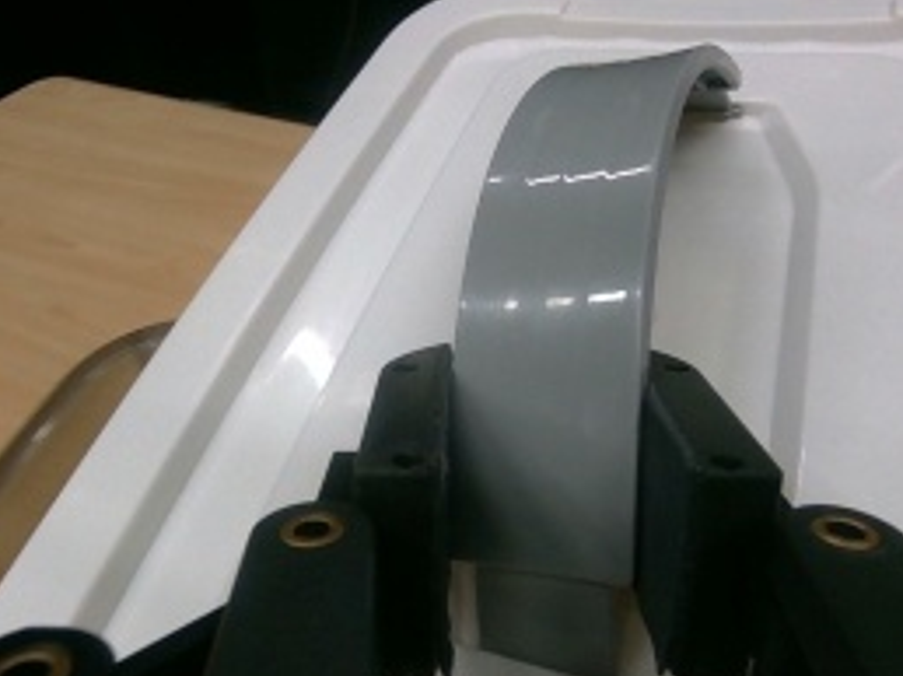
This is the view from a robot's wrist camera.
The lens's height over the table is 0.29 meters.
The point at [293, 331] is 0.17 meters above the table.
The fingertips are 0.20 meters off the table.
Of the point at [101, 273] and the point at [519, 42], the point at [101, 273] is lower.
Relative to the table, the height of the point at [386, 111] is 0.19 meters.
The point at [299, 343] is 0.17 meters above the table.
